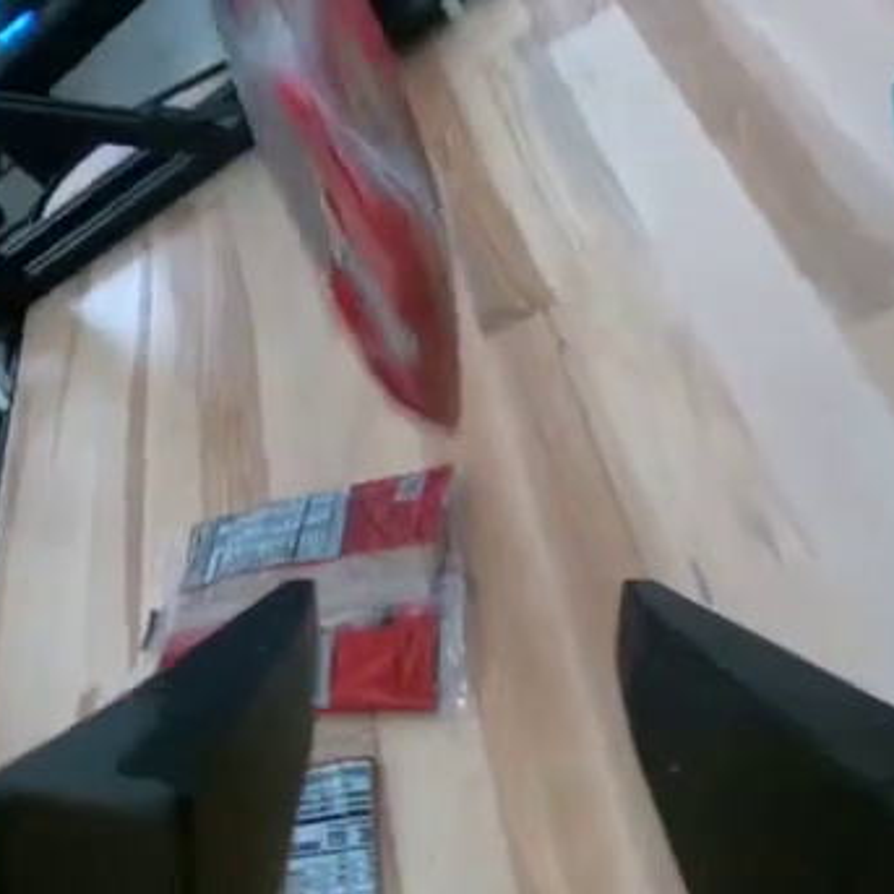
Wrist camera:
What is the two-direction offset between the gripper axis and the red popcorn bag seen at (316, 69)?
Left 2.7 cm / up 7.3 cm
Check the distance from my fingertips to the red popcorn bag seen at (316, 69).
About 12.6 cm
